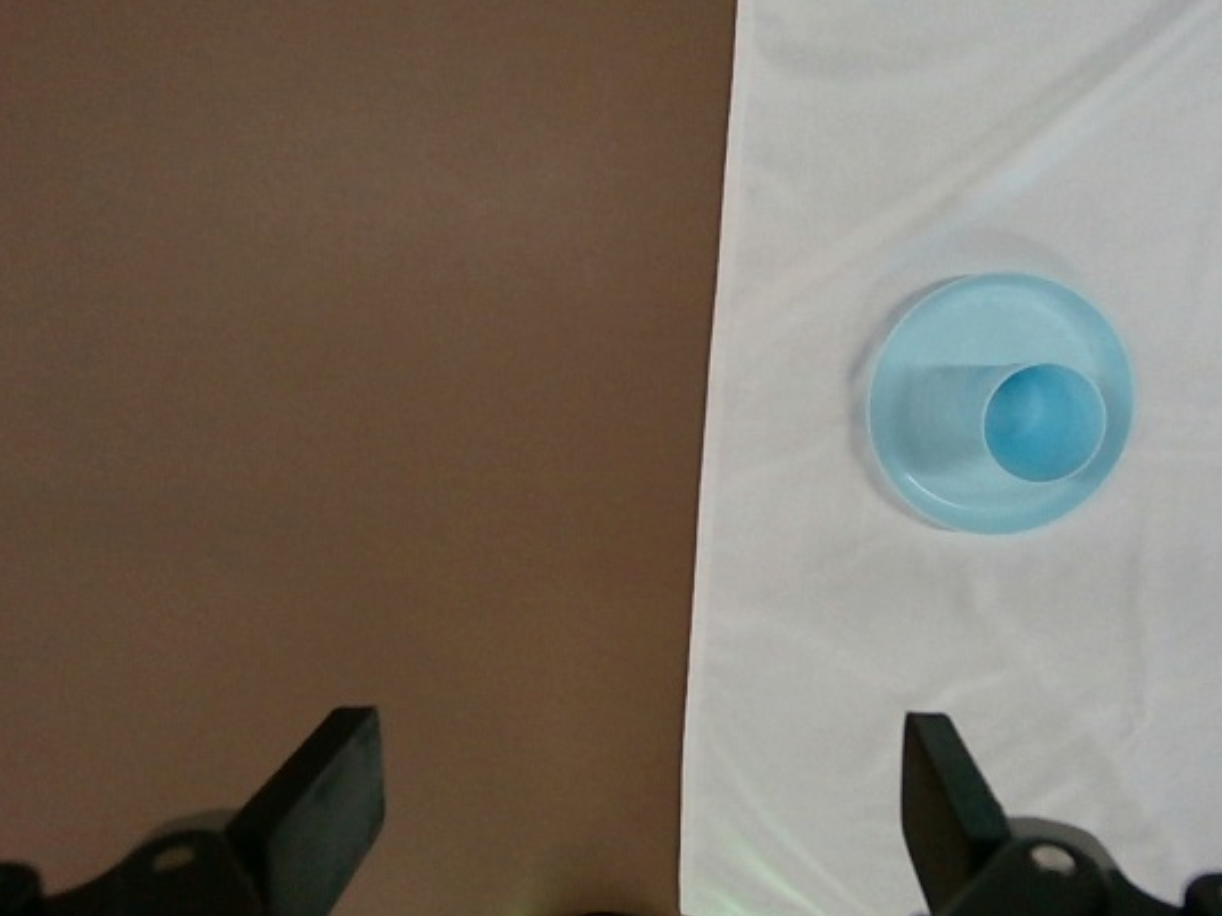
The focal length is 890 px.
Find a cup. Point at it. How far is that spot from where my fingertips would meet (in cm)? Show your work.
Where the fingertips would meet: at (641, 762), depth ≈ 16.4 cm
Cup: at (1038, 423), depth ≈ 60.5 cm
Forward = object depth - fingertip depth = 60.5 - 16.4 = 44.1 cm
Right of the fingertips ≈ 24.4 cm
Down from the fingertips ≈ -6.5 cm
Distance = √(forward² + right² + down²) = √(44.1² + 24.4² + (-6.5)²) = 50.8 cm
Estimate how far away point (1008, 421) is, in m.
0.616
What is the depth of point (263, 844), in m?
0.114
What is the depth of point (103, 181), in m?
0.629
